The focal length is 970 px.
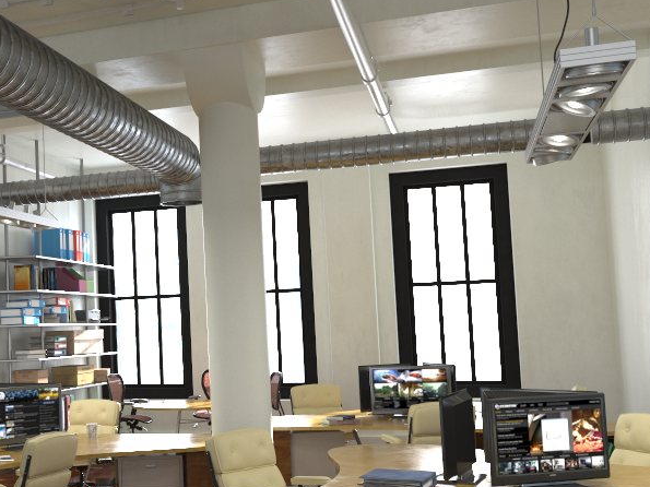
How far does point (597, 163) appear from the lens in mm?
14616

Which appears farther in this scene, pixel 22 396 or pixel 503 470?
pixel 22 396

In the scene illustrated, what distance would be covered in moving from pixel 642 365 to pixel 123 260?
38.6 ft

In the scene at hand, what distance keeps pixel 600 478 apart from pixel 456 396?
98 cm

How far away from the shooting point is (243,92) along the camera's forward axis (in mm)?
8413

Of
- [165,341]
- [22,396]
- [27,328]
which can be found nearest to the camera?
[22,396]

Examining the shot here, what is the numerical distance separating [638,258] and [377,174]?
4066 millimetres

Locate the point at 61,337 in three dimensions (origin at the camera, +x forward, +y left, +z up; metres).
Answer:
(12.98, 3.55, -1.30)

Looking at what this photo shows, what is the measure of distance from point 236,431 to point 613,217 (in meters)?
8.19

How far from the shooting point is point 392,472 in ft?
17.6

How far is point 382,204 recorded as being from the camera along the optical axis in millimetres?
14937

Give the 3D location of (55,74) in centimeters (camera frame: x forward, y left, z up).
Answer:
(648, 181, 117)

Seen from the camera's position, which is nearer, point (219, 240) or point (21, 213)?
point (219, 240)

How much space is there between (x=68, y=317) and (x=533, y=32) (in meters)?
7.55

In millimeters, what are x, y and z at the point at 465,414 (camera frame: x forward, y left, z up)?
(6705, -875, -1108)

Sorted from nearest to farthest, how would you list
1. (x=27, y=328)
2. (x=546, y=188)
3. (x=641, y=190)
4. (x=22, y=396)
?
(x=22, y=396) → (x=641, y=190) → (x=27, y=328) → (x=546, y=188)

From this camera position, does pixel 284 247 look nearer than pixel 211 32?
No

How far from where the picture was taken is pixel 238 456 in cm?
689

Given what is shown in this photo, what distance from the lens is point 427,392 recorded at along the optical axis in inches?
424

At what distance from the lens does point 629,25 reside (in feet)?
33.2

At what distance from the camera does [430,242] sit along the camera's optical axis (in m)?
22.4

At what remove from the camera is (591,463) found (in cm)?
638

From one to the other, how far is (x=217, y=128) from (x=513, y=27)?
2519 millimetres
